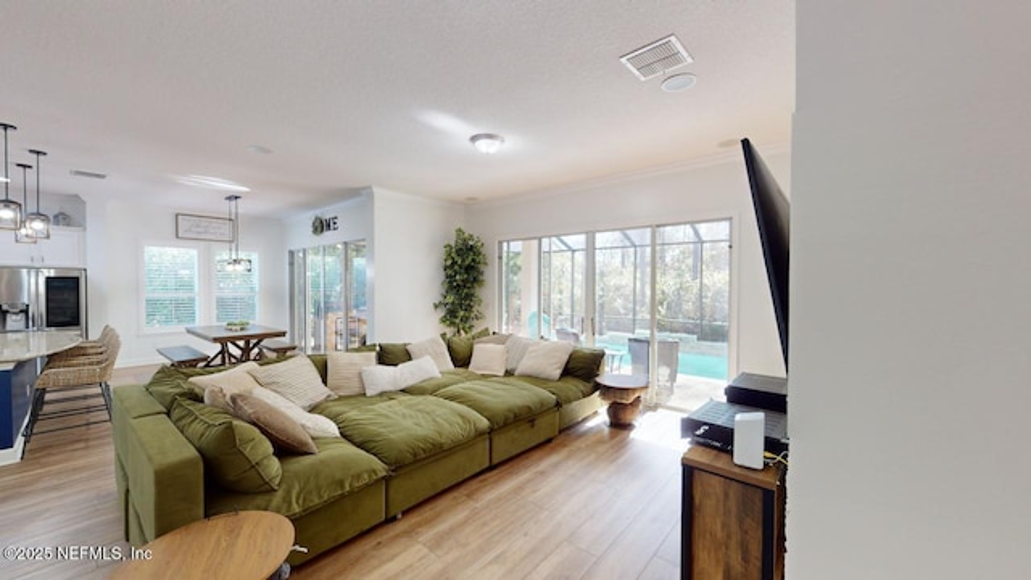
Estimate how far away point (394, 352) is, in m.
3.95
